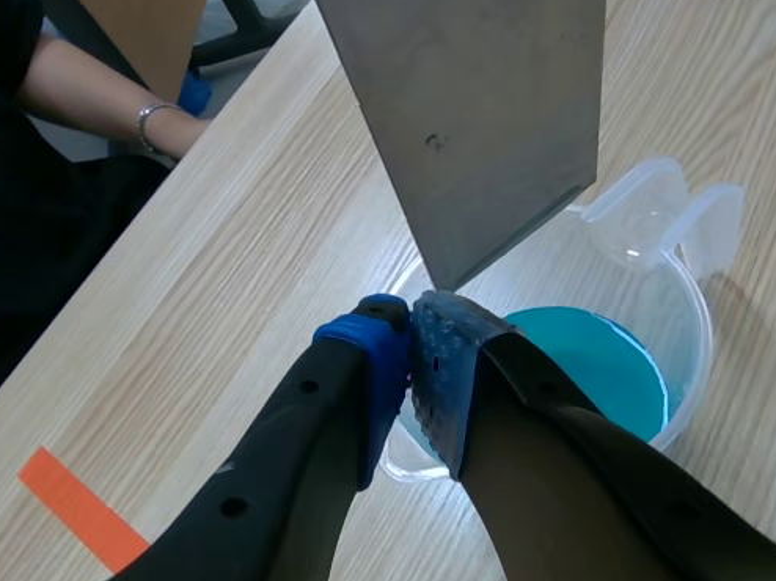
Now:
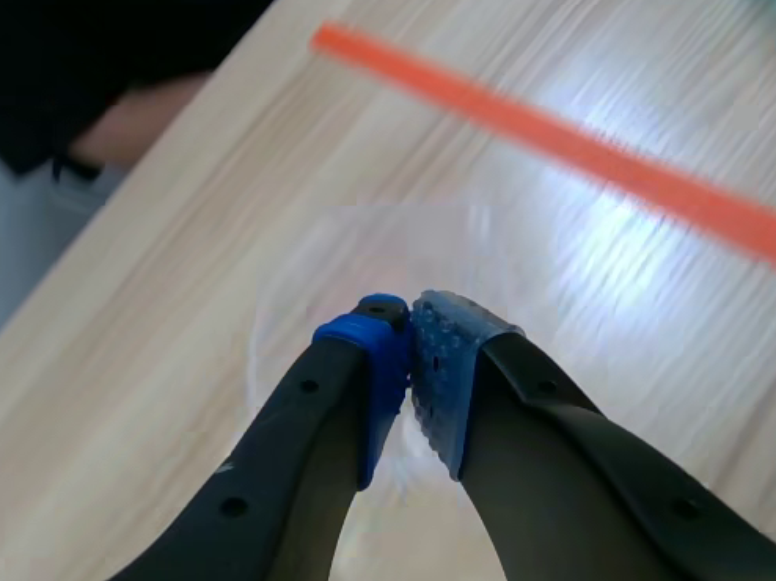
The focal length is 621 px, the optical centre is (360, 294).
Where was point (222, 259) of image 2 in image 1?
out of view
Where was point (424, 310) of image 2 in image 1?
on the gripper
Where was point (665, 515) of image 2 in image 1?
on the gripper
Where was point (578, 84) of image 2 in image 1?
out of view
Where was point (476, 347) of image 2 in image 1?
on the gripper
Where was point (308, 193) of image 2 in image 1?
out of view
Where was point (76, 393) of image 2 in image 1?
out of view
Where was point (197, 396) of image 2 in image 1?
out of view
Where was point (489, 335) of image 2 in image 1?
on the gripper
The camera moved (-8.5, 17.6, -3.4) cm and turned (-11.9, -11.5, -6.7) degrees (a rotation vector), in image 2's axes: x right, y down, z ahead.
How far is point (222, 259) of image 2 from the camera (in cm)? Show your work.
Same point in image 1: out of view, so can't triangulate
Depth by eye ≈ 36.8 cm
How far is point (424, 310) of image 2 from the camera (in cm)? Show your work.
Same point in image 1: it moves with the camera, so can't triangulate
Depth by eye ≈ 11.7 cm
